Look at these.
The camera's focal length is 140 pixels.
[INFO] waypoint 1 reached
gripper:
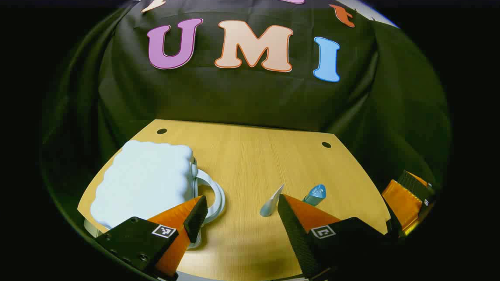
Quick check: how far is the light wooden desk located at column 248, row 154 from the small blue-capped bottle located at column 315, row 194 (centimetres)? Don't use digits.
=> Thirty centimetres
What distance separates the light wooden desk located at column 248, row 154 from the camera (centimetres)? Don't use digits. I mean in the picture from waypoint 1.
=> Forty-nine centimetres
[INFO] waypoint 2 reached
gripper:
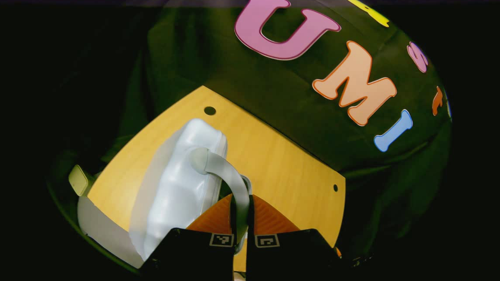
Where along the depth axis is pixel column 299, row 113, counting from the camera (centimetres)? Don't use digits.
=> Fifty-five centimetres
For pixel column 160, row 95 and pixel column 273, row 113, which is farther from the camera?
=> Pixel column 160, row 95
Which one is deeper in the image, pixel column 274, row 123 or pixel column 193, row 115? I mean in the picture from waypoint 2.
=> Pixel column 274, row 123
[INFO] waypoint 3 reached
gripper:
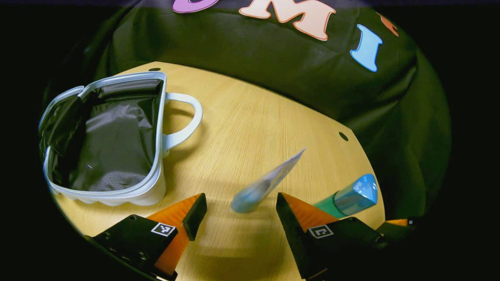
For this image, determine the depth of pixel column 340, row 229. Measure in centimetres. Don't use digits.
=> Six centimetres
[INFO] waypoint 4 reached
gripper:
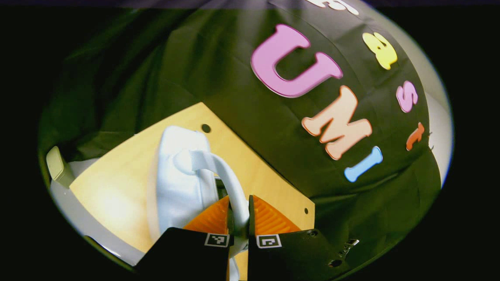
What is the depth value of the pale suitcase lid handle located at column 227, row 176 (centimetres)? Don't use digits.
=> Thirteen centimetres
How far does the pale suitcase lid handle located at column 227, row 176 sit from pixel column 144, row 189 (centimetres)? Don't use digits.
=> Thirty-five centimetres
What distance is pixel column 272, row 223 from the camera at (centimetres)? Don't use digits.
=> Eight centimetres
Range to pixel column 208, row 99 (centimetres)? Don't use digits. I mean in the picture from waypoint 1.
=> Sixty-one centimetres
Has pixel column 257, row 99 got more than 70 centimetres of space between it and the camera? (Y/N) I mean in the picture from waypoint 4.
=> N
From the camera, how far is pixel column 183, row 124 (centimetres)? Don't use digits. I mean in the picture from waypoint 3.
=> Twenty-six centimetres
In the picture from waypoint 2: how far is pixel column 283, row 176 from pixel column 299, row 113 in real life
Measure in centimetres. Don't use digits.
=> Thirty centimetres
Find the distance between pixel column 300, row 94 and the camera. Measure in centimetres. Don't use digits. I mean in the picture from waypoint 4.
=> Fifty centimetres
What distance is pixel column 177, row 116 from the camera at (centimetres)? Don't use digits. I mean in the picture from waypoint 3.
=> Twenty-eight centimetres
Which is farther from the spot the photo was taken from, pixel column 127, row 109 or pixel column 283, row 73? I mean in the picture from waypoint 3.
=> Pixel column 283, row 73
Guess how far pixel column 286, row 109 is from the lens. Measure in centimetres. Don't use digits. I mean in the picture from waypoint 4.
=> Fifty-six centimetres
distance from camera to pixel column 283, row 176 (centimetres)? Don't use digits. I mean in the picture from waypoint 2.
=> Fifty-three centimetres
